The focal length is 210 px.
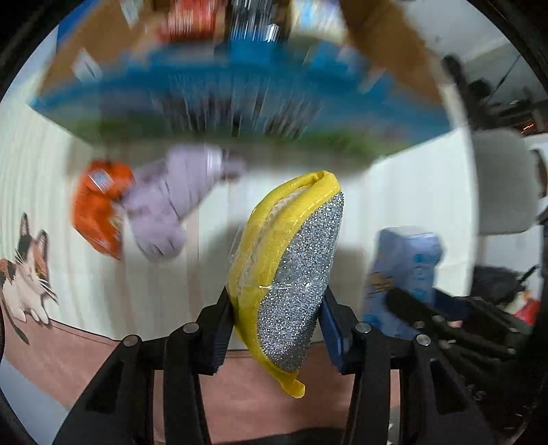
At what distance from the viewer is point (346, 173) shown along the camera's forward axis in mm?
194

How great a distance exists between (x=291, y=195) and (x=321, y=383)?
0.228 m

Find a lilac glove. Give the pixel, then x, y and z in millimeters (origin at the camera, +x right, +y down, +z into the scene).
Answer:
[171, 205], at (-85, -20, 154)

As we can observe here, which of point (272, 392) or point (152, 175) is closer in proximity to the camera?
point (152, 175)

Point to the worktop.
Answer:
(74,285)

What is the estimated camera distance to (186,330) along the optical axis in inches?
2.74

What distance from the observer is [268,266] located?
8.1 centimetres

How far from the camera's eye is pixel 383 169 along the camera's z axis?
0.203 m

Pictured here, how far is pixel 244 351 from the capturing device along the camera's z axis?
177 mm

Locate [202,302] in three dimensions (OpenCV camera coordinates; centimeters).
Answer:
(-6.5, 6.4, 17.1)

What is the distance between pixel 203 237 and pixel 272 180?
7.7 centimetres

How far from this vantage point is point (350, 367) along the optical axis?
0.060m

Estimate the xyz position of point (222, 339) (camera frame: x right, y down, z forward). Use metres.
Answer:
(-0.022, 0.044, 0.075)

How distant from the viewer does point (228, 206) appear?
0.173 metres

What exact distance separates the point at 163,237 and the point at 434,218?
31.4 cm

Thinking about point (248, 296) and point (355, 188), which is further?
point (355, 188)

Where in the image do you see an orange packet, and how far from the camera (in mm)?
(99, 205), 127 mm

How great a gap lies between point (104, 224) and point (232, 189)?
0.118m

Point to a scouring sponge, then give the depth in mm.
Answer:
(291, 270), 84 mm

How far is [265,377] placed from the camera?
0.183 meters

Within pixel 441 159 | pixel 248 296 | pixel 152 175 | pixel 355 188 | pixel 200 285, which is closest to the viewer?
pixel 248 296
